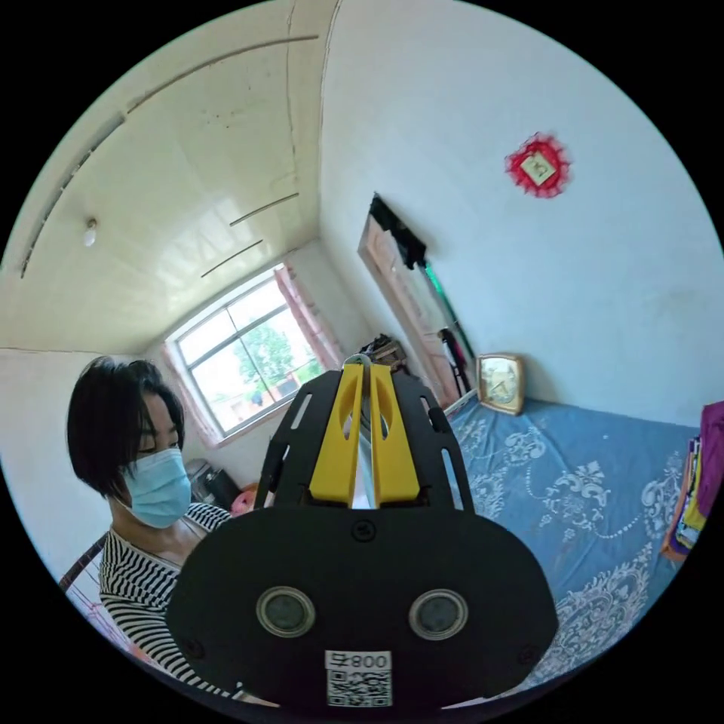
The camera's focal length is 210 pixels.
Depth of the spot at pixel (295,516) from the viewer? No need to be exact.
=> 5 cm.
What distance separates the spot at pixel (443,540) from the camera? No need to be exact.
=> 4 cm.
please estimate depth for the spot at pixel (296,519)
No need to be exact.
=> 5 cm.
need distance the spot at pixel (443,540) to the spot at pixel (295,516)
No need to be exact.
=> 4 cm.
